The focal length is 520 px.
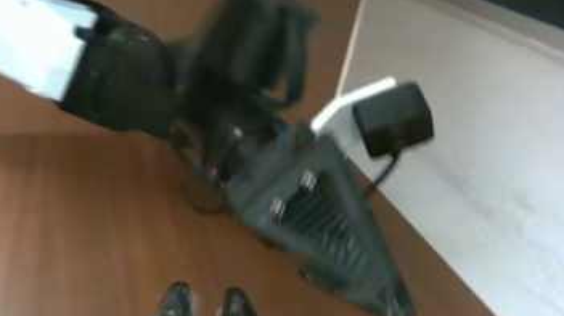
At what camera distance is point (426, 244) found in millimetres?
933

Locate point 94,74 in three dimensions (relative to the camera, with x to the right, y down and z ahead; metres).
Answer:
(-0.119, -0.053, 0.315)

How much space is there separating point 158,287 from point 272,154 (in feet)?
1.55

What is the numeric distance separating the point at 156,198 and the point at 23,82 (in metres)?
0.58

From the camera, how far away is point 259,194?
0.27 meters

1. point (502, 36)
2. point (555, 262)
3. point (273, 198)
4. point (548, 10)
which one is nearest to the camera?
point (273, 198)

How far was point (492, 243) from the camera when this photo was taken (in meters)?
0.82

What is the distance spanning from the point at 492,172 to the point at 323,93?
1.462 feet

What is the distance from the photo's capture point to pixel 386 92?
323mm

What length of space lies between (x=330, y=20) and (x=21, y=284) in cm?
75.1

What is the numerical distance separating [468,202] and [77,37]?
70.1 cm

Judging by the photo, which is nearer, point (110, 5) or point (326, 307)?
point (326, 307)

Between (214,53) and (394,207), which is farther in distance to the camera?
(394,207)

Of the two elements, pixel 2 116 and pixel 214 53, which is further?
pixel 2 116

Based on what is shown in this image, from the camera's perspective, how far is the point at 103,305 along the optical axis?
650 millimetres

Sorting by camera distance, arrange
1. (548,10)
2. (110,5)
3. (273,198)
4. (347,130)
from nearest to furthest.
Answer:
1. (273,198)
2. (347,130)
3. (110,5)
4. (548,10)

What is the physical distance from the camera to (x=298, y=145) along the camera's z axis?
28.4 cm

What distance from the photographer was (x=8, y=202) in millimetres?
771

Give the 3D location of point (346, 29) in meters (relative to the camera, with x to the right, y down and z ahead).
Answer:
(0.130, -0.268, 1.098)

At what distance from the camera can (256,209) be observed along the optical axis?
26.9cm

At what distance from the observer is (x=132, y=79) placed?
1.053 feet

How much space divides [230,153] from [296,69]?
0.07 meters

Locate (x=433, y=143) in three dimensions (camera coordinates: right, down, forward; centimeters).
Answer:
(25.1, -2.6, 92.2)
